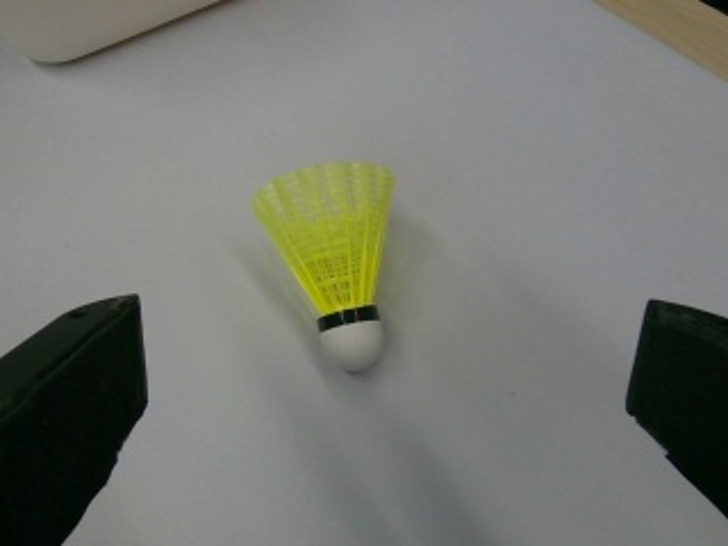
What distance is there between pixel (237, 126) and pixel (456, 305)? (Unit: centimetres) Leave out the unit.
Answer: 16.3
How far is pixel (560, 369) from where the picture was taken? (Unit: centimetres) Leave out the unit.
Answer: 21.7
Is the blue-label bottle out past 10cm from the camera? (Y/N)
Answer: not in this picture
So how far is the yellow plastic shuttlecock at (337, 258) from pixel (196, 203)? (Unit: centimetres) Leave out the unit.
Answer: 10.0
